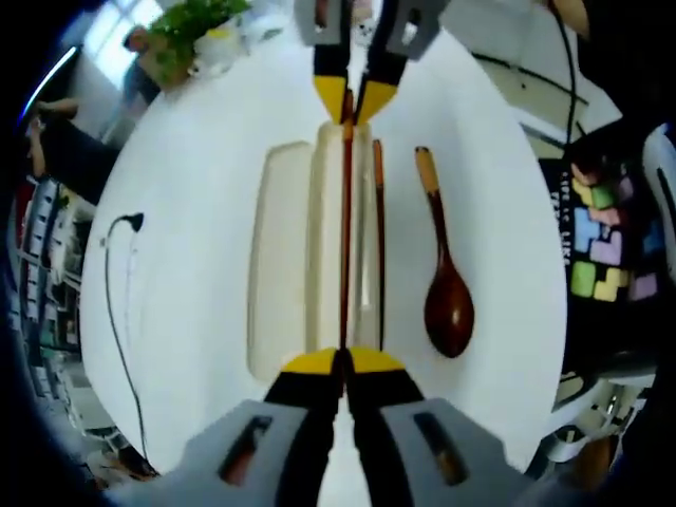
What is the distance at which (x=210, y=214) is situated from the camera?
0.228 metres

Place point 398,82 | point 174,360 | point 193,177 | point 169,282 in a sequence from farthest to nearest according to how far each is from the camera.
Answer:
1. point 193,177
2. point 169,282
3. point 174,360
4. point 398,82

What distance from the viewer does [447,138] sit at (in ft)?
0.647

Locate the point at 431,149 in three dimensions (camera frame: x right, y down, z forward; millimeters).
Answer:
(89, -103, 197)

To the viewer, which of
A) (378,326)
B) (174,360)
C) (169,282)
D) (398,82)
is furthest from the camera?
(169,282)

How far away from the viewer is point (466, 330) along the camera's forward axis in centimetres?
13.5

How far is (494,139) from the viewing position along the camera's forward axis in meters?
0.187

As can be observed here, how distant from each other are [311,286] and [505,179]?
215 millimetres

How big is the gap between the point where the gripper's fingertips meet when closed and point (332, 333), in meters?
0.043

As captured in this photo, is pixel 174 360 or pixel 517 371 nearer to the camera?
pixel 517 371

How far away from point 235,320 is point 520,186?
0.316m

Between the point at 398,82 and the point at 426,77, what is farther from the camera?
the point at 426,77

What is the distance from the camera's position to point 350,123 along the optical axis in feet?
0.485

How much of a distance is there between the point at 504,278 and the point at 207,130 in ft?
1.521

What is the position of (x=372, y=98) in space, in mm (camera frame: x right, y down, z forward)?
(19, -101, 122)

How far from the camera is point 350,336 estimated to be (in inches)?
6.34

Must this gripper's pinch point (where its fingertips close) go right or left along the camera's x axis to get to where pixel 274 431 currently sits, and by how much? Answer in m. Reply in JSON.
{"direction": "left", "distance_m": 0.017}

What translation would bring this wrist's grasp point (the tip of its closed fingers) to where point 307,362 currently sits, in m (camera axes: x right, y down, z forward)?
(-0.014, 0.000, -0.035)

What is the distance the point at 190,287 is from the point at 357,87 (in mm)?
333

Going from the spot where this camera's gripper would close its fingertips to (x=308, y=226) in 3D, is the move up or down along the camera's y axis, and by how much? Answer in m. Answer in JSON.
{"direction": "up", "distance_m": 0.071}

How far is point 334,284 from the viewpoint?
0.175m

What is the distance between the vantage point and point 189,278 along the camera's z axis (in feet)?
0.692

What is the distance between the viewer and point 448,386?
0.139m

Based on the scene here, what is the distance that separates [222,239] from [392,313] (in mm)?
187

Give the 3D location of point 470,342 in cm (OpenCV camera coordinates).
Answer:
(10.1, 7.3, 14.5)

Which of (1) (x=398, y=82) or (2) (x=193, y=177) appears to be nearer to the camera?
(1) (x=398, y=82)

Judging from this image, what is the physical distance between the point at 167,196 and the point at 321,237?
0.286 metres
